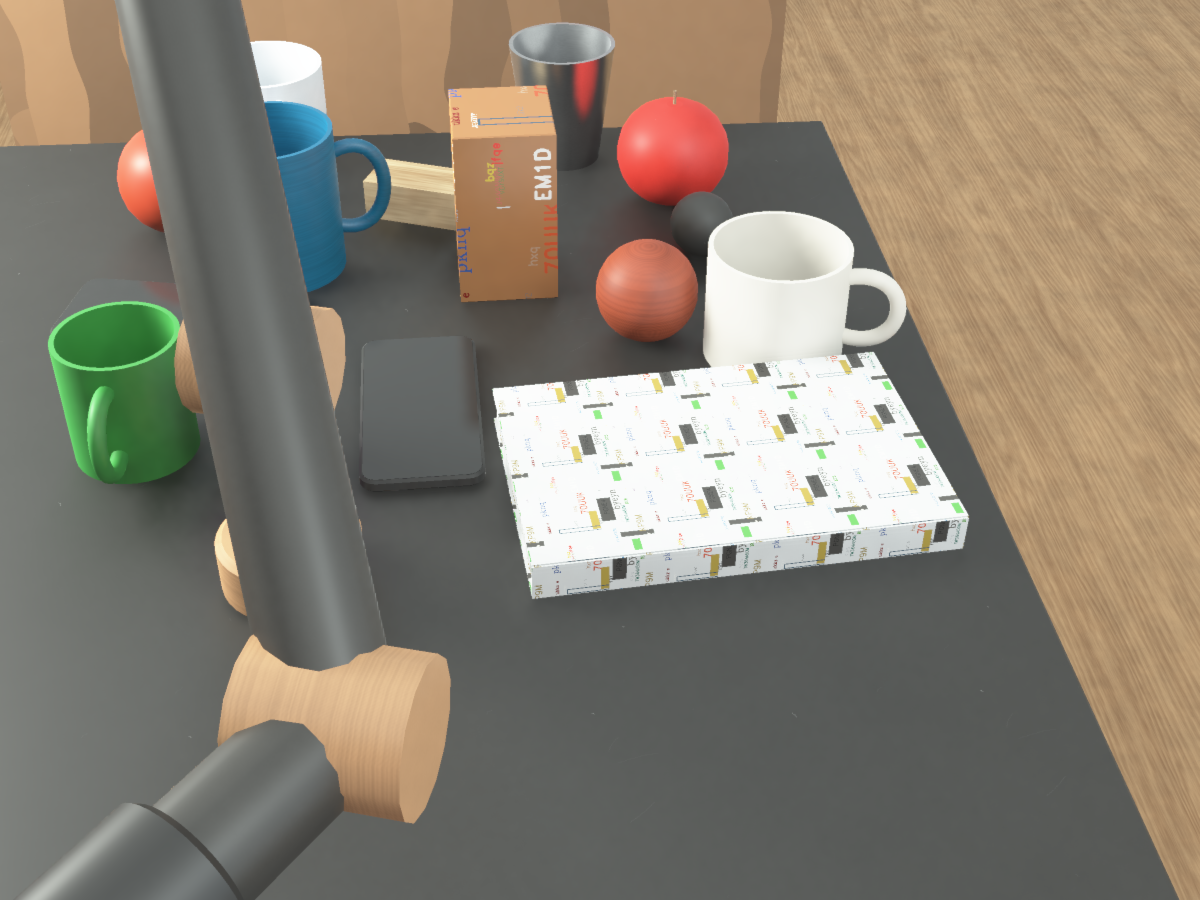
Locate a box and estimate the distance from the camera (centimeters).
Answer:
(505, 192), 101.4 centimeters

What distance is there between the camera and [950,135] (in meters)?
2.677

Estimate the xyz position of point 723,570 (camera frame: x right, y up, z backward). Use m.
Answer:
(0.067, -0.065, -0.837)

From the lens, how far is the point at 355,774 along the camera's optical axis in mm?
508

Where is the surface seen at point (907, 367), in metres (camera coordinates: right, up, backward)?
(0.199, 0.053, -1.002)

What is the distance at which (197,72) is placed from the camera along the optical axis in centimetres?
54.8

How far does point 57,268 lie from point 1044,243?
5.508 ft

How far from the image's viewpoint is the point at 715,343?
0.988m

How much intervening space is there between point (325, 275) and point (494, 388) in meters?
0.176

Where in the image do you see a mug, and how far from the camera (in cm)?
(785, 308), 94.5 cm

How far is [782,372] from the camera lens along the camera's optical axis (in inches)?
37.63

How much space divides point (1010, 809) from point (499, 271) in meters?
0.511

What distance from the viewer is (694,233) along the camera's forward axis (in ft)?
3.566

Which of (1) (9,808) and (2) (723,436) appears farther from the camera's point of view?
(2) (723,436)

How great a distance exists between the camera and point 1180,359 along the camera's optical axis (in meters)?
2.125

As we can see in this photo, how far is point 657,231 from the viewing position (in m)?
1.143

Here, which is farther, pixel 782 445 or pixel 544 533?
pixel 782 445

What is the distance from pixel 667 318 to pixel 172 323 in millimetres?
305
